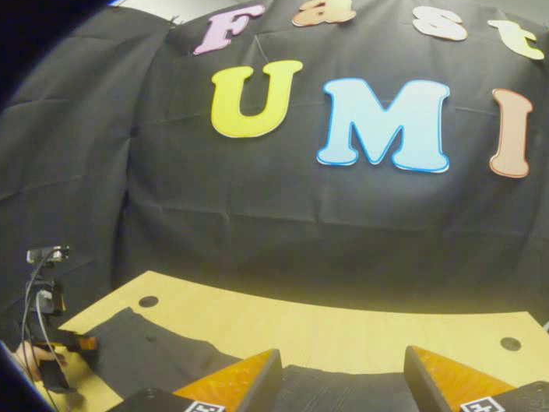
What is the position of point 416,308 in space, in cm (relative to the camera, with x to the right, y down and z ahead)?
(41.8, 35.1, 60.5)

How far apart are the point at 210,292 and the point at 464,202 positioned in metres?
0.75

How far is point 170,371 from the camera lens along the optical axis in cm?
29.9

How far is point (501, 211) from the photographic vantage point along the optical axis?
1.572 feet

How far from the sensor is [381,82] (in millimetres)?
607

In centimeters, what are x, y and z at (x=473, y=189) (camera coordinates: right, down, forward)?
(51.7, -7.0, 50.6)

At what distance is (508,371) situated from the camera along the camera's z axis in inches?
7.51

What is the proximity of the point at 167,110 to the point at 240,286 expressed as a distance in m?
0.88

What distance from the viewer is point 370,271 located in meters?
0.66

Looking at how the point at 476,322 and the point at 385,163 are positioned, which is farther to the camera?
the point at 385,163

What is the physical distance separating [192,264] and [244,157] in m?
0.51

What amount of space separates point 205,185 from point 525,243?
42.64 inches

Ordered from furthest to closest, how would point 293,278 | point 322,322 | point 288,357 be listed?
point 293,278
point 322,322
point 288,357

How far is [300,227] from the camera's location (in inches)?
29.05

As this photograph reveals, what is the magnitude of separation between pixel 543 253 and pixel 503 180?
321 mm

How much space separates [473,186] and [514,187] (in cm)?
14.7

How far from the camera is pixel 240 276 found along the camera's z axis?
0.85 meters

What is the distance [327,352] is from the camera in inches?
14.66

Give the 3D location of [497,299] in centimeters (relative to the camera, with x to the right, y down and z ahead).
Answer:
(67.6, 32.0, 48.9)

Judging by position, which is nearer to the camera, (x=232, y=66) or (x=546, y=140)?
(x=546, y=140)

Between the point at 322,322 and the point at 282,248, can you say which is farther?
the point at 282,248

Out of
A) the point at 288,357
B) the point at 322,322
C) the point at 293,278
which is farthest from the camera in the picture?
the point at 293,278

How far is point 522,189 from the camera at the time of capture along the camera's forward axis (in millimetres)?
444
